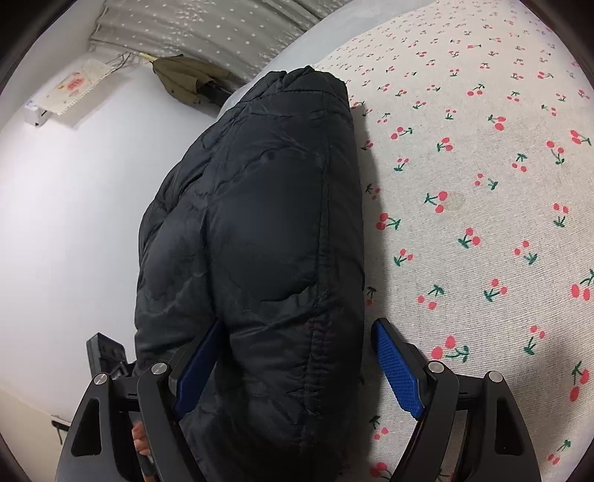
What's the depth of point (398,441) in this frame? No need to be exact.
12 cm
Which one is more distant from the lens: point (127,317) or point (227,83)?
point (227,83)
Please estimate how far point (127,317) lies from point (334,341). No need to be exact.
152 cm
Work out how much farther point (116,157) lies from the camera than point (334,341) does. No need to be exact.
106 cm
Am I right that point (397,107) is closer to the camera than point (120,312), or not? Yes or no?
yes
